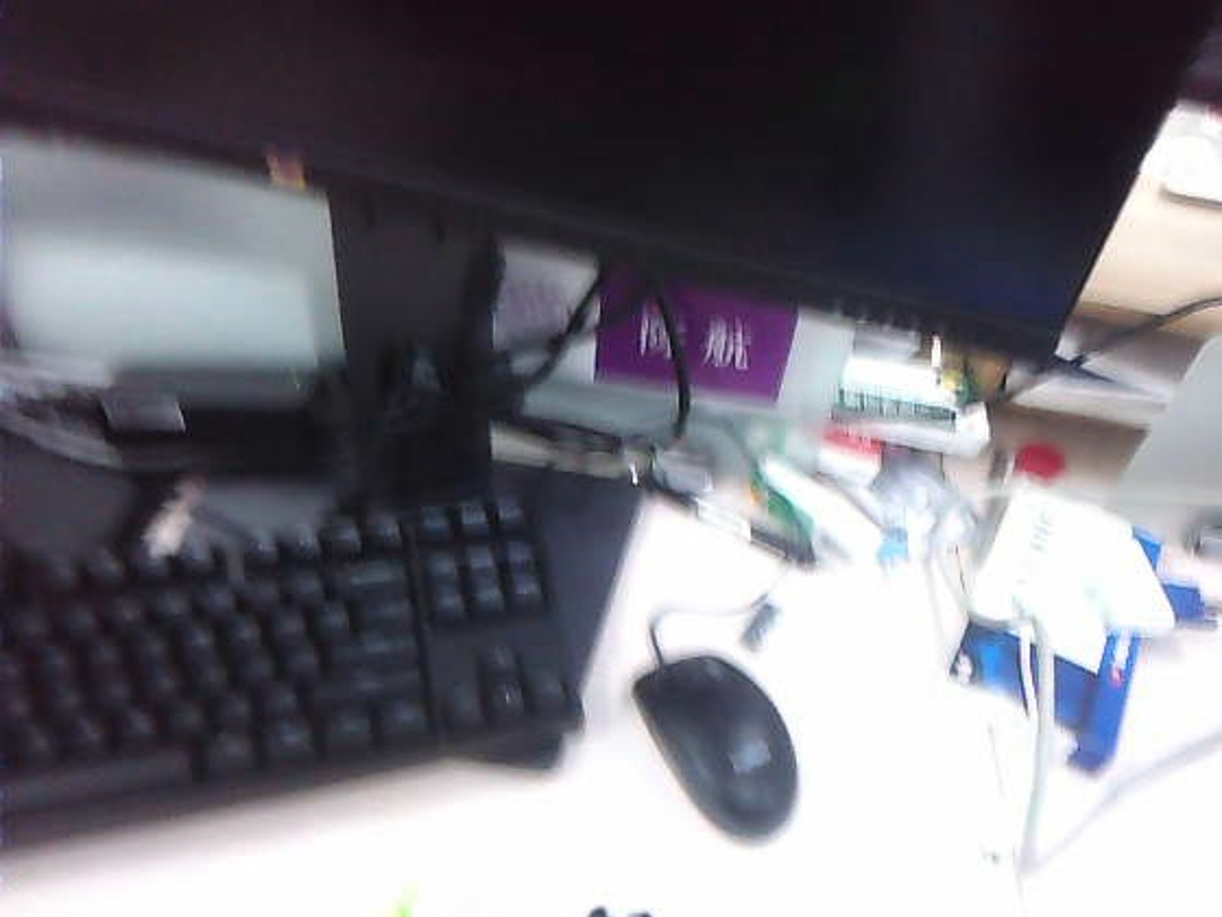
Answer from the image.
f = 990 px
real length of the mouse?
About 10.1 cm, I think.
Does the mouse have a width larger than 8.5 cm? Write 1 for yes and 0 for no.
0
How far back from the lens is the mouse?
I'd estimate 48.2 cm.
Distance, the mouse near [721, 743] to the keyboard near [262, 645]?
Roughly 22.1 cm.
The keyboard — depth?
46.6 cm from the camera.
